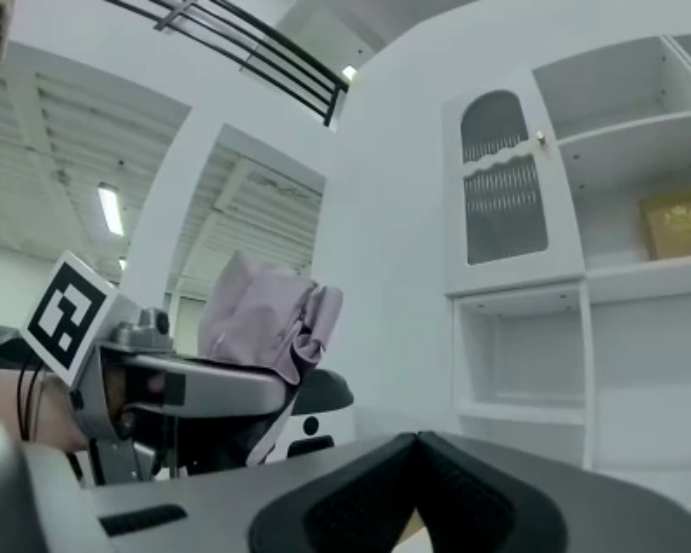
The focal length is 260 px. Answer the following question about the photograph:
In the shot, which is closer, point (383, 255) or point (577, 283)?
point (577, 283)

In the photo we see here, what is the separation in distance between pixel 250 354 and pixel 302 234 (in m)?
3.041

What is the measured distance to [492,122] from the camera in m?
0.569

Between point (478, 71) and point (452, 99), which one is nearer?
point (452, 99)

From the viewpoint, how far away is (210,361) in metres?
0.169

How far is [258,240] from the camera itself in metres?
3.279

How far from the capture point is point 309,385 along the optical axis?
729 millimetres

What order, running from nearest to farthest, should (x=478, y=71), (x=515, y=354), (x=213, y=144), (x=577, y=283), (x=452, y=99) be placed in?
1. (x=577, y=283)
2. (x=515, y=354)
3. (x=452, y=99)
4. (x=478, y=71)
5. (x=213, y=144)

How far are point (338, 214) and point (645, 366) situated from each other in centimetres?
157.7

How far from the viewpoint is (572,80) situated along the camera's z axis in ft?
1.573

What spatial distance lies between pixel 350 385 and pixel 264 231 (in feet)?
7.910

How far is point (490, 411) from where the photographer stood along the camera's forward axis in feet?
1.337

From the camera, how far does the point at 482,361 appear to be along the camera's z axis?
1.856ft

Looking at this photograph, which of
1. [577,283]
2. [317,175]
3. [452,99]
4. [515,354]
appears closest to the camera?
[577,283]

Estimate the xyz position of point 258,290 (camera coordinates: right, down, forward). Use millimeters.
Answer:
(-59, 9, 181)

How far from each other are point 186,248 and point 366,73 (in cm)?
302.2

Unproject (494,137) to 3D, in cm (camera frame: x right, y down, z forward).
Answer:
(35.2, -36.1, 55.3)

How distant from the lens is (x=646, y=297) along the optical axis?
0.345 meters

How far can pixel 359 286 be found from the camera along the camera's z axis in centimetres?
125.1

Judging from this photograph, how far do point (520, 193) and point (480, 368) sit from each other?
42.4 centimetres

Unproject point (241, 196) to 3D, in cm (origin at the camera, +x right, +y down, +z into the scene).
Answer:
(-98.7, -74.5, 247.4)

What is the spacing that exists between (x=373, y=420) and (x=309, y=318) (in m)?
0.954

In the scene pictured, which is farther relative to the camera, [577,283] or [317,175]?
[317,175]
